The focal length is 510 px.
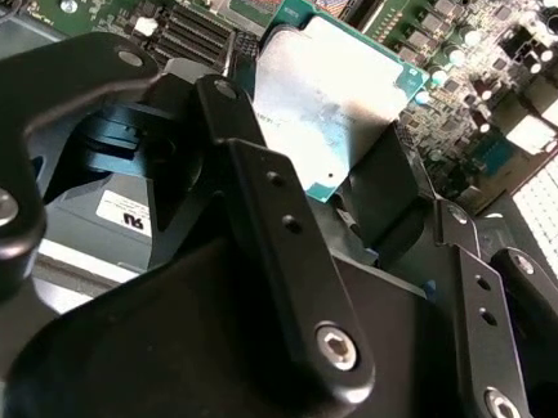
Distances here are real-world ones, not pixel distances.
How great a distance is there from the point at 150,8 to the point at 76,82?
183mm

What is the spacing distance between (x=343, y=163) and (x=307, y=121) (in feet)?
0.07

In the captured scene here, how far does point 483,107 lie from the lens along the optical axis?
0.30 m

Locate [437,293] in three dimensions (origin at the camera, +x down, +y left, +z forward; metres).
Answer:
(0.017, -0.031, 0.101)

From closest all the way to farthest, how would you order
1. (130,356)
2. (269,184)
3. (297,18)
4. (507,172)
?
(130,356) → (269,184) → (297,18) → (507,172)

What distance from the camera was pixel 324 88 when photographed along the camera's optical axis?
14.7 cm

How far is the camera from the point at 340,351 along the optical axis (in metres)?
0.07

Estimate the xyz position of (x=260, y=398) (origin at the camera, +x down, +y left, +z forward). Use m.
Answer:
(0.024, 0.002, 0.066)

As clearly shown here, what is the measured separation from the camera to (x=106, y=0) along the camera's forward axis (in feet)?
0.88

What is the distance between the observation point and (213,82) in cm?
11.6

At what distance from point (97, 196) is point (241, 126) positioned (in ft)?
0.42

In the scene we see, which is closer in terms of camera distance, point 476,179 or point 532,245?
point 532,245

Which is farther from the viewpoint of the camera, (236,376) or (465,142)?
(465,142)

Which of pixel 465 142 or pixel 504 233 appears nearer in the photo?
pixel 504 233

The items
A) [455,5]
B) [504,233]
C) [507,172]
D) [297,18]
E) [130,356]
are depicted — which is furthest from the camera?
[507,172]

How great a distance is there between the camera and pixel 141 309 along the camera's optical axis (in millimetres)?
67

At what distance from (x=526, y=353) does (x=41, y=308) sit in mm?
100

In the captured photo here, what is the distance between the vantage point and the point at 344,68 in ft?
0.47

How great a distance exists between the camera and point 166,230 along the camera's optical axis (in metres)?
0.11

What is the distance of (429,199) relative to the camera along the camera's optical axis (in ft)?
0.44

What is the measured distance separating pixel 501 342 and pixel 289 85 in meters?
0.09

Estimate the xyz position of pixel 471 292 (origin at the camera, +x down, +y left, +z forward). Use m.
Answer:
(0.016, -0.036, 0.097)

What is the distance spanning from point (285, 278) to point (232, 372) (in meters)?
0.01
